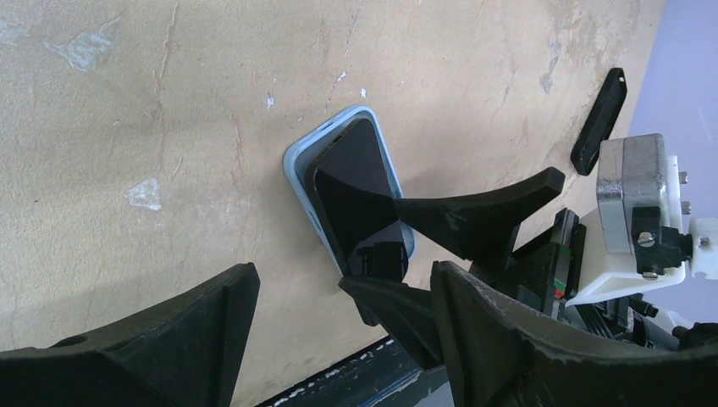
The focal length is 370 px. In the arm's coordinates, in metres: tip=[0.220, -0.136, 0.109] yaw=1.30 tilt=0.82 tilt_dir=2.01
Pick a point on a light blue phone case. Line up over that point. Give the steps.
Light blue phone case: pixel (307, 147)
Going straight down, the gripper lands at: (246, 204)
Gap right in the image ≈ 0.040 m
Gap up in the image ≈ 0.032 m
Image right, in the arm's axes = (cos(yaw), sin(yaw)) = (cos(1.30), sin(1.30)) = (0.267, 0.964)
Image up, in the arm's axes = (-sin(yaw), cos(yaw)) = (-0.964, 0.267)
Move = gap right × image right + gap up × image up = 0.040 × (0.267, 0.964) + 0.032 × (-0.964, 0.267) = (-0.020, 0.047) m
Target = tip + move = (0.220, -0.136) + (-0.020, 0.047) = (0.200, -0.089) m
Distance to move = √((-0.020)² + 0.047²) = 0.051 m
Lined up to begin with (within 0.02 m)? 0.051 ≥ 0.02, so no
